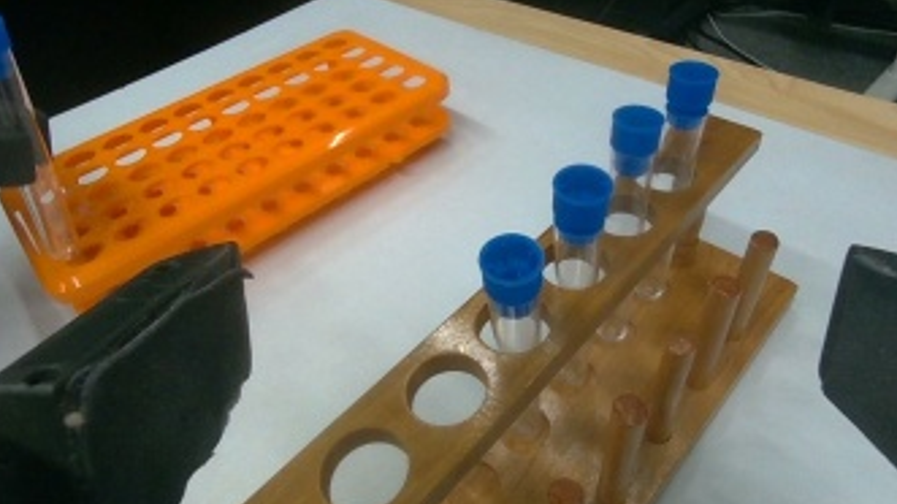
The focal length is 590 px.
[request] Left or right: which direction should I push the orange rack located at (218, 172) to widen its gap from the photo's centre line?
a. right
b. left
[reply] b. left
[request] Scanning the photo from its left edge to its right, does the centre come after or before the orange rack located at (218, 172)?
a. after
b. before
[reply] a. after
